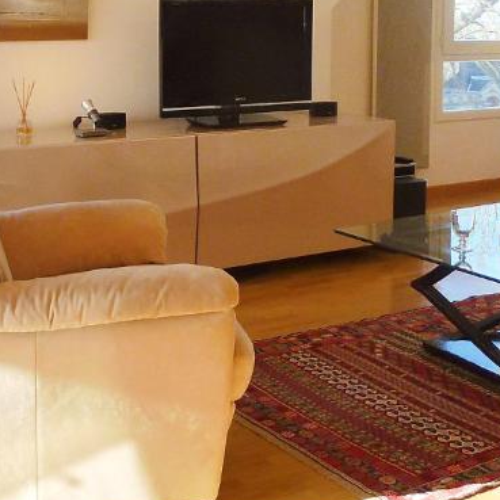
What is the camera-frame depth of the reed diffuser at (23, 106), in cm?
471.9
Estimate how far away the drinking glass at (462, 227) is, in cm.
377.3
